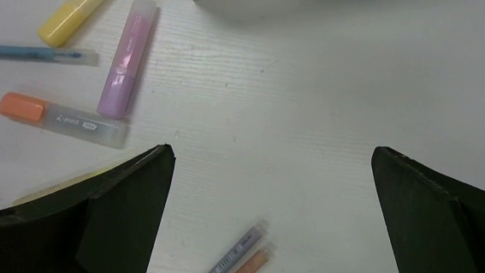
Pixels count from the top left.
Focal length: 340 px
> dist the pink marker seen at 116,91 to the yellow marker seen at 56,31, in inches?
About 3.4 in.
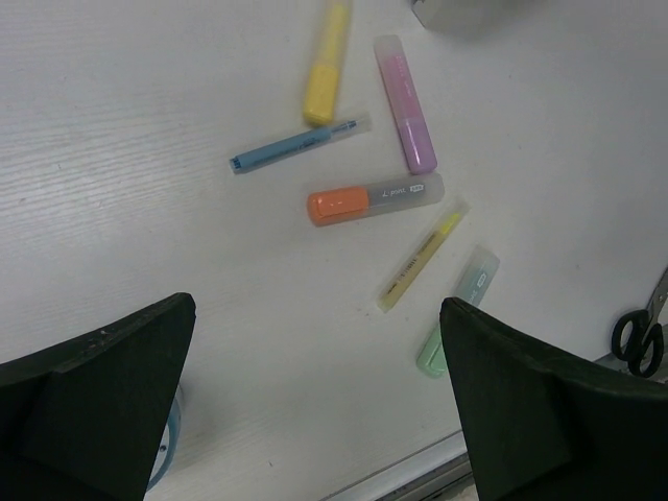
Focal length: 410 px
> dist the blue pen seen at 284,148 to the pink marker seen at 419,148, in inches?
About 4.3 in.
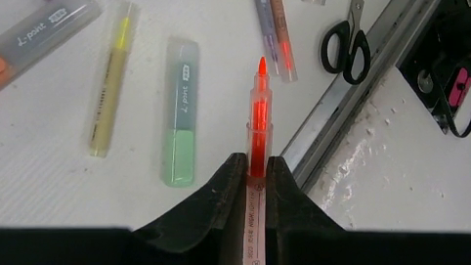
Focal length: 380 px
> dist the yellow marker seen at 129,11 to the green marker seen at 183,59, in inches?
About 2.1 in.
